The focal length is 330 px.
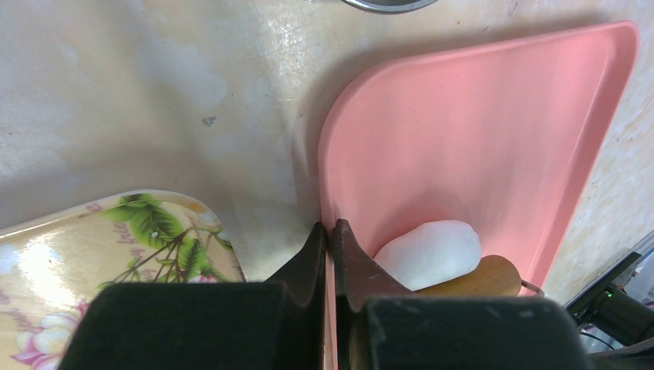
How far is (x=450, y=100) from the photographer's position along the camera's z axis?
0.15 metres

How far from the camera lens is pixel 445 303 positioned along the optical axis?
0.108 ft

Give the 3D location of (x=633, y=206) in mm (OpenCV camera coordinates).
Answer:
(365, 26, 400)

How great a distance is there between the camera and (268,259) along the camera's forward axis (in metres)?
0.14

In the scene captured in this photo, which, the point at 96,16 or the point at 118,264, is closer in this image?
the point at 96,16

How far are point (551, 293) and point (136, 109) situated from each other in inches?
17.80

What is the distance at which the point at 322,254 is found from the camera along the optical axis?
0.10m

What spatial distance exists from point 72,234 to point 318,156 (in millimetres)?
84

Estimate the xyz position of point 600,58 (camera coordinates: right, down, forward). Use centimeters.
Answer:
(16.8, -8.0, 20.6)

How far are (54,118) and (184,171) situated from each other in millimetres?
36

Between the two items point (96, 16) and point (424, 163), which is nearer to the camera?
point (96, 16)

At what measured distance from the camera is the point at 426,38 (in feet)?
0.45

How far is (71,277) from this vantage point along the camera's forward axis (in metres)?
0.10

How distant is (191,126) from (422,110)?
0.314 ft

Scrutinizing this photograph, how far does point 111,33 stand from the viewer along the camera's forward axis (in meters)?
0.09

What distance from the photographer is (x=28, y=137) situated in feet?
0.28

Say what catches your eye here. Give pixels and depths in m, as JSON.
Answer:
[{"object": "dough", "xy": [433, 253], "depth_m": 0.169}, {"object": "pink board", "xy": [493, 130], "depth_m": 0.183}]

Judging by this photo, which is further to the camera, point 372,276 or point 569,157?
point 569,157
